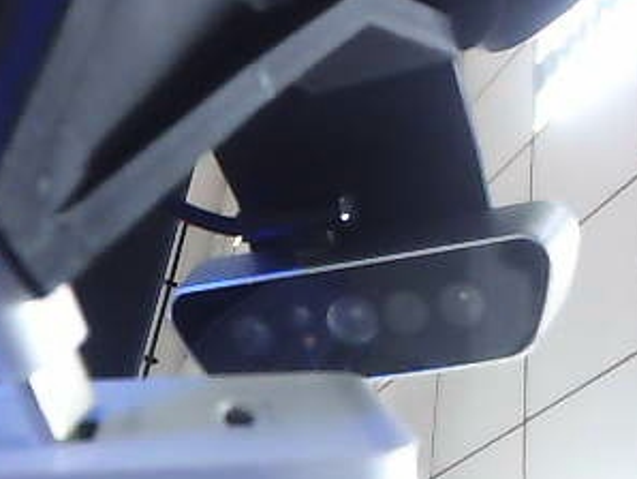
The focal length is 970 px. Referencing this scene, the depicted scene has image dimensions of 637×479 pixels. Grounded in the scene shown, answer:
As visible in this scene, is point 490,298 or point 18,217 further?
point 490,298

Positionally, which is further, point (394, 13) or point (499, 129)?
point (499, 129)

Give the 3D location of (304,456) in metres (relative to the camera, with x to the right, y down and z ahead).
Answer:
(-0.001, 0.018, 0.081)

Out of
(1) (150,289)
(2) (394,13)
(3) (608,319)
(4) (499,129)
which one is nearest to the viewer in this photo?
(2) (394,13)

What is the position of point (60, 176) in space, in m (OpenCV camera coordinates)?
(-0.022, -0.005, 0.083)

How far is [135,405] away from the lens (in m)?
0.094

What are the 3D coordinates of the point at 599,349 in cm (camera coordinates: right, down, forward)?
(81.5, 32.1, 286.0)

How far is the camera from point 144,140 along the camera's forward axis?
0.096 metres

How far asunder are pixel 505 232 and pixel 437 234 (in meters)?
0.012

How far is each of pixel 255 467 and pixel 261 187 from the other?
10.3cm

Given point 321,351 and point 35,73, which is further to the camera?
point 321,351

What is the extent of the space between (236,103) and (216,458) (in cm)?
4.0

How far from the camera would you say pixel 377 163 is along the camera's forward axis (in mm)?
174

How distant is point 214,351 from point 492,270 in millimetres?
53

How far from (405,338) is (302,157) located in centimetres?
3.8

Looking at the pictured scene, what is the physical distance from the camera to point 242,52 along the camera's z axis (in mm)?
112

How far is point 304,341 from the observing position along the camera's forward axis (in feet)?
0.582

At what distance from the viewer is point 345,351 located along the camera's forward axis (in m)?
0.178

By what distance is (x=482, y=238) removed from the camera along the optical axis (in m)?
0.167

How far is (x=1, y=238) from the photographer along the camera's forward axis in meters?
0.076

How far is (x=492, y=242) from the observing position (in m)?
0.165

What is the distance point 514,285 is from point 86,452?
10.2 centimetres

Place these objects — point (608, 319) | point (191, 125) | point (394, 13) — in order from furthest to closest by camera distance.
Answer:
1. point (608, 319)
2. point (394, 13)
3. point (191, 125)
